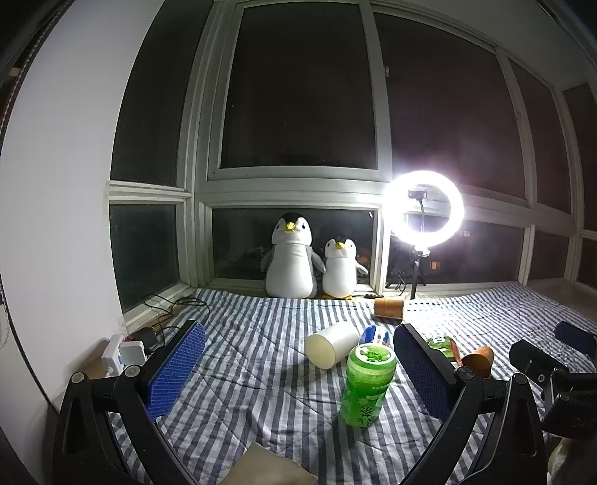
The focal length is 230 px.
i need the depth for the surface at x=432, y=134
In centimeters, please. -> 71.4 centimeters.
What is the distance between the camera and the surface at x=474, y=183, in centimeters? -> 73.1 centimeters.
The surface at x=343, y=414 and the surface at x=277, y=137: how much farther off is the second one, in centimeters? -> 49.5 centimeters.
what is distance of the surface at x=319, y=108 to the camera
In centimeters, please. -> 72.9 centimeters.
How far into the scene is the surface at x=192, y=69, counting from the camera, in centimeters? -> 64.7 centimeters.
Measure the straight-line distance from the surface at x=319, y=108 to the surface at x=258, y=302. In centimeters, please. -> 72.1 centimeters.
